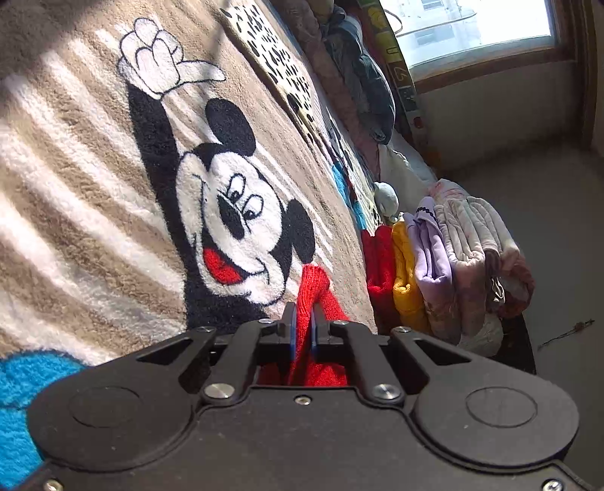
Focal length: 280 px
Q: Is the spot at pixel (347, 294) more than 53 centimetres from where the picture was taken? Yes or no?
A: no
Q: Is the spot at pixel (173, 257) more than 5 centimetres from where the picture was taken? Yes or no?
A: yes
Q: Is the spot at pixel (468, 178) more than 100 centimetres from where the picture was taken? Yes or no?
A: yes
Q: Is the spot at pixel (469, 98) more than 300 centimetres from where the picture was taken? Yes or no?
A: no
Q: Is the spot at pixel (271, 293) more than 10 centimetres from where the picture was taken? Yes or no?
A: yes
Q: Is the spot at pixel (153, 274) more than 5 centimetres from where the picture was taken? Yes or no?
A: yes
